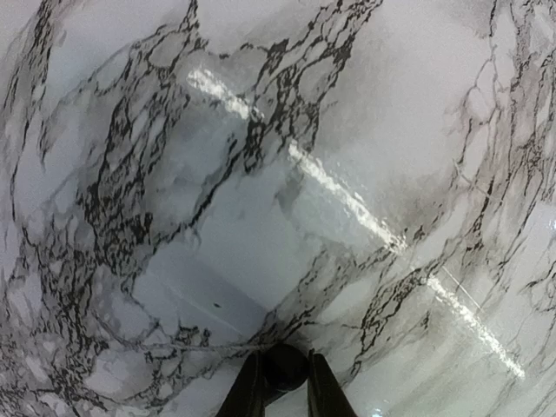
- Is the separation between the surface at 383,388 and the camera under 0.25 meters?
- yes
- Tell me the distance between the camera and the surface at 148,359. Measure in m.
- 0.091 meters
- quick check: the surface at 144,149 or the surface at 452,347 closer to cam?
- the surface at 144,149
- Next, the distance between the surface at 148,359 and the surface at 241,142. Measure in m.
- 0.083 meters
- From this vantage point, how far off is the surface at 241,142? Measure in m.
- 0.078 meters
- Tell me the distance from the viewpoint to the surface at 156,244. Measure in m.
- 0.082 meters
- How distant is the surface at 156,244 from the surface at 144,149? Measure in m.
- 0.028 meters
- Give me the depth of the surface at 383,358. Measure in m.
- 0.100 meters
